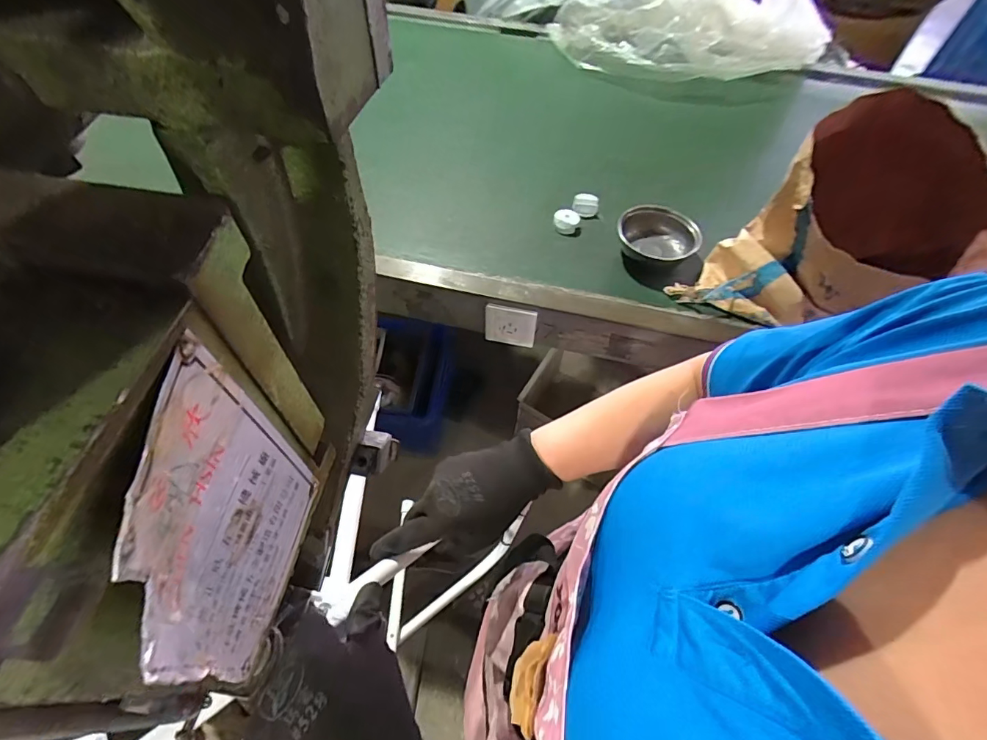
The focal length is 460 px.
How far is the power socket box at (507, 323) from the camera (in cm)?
81.0
